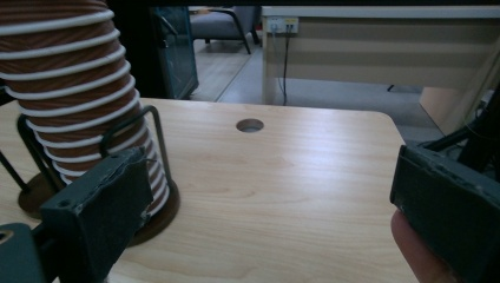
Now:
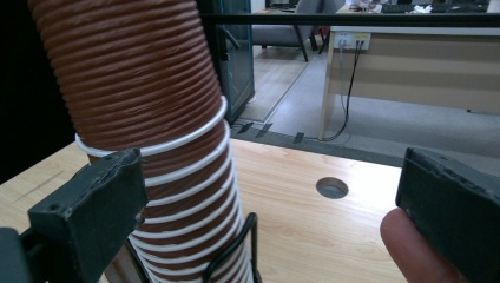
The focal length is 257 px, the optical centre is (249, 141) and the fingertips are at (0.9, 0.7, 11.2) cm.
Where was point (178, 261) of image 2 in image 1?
[72, 128]
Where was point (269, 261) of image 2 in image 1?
[188, 179]
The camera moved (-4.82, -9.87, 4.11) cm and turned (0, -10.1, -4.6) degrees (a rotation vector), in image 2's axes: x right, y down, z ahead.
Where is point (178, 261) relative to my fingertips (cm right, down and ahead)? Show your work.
In image 1: (72, 128)
Lens distortion: small
With the camera's turn undone = (72, 128) rotated by (0, 10.1, 4.6) degrees = (133, 118)
Disparity in y = 118 - 261 = -143 px
Pixels from centre = 118 - 141 = -23 px
Depth = (focal length * move down - pixels from centre * move ahead) / disparity = (257 * (-9.87) - (-23) * 4.11) / (-143) = (-2536.59 - (-94.53)) / (-143) = -2442.06 / (-143) = 17.1 cm
Right of the camera = (x - centre x) * depth / focal length = (178 - 249) * 17.1 / 257 = -4.7 cm
Down from the camera = (y - centre y) * depth / focal length = (261 - 141) * 17.1 / 257 = 8.0 cm
From the fingertips = (right, down, depth) - fingertips = (-4.7, 8.0, 17.1) - (0.9, 0.7, 11.2) = (-5.6, 7.3, 5.9) cm
If I closed now, would that point be between the fingertips? no
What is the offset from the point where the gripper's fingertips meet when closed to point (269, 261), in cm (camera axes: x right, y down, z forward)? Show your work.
In image 1: (188, 179)
Lens distortion: small
With the camera's turn undone = (188, 179) rotated by (0, 10.1, 4.6) degrees = (232, 175)
Disparity in y = 175 - 261 = -86 px
Pixels from centre = 175 - 141 = 34 px
Depth = (focal length * move down - pixels from centre * move ahead) / disparity = (257 * (-9.87) - 34 * 4.11) / (-86) = (-2536.59 - 139.74) / (-86) = -2676.33 / (-86) = 31.1 cm
Right of the camera = (x - centre x) * depth / focal length = (269 - 249) * 31.1 / 257 = 2.4 cm
Down from the camera = (y - centre y) * depth / focal length = (261 - 141) * 31.1 / 257 = 14.5 cm
From the fingertips = (right, down, depth) - fingertips = (2.4, 14.5, 31.1) - (0.9, 0.7, 11.2) = (1.5, 13.8, 19.9) cm
If I closed now, would that point be between the fingertips? no
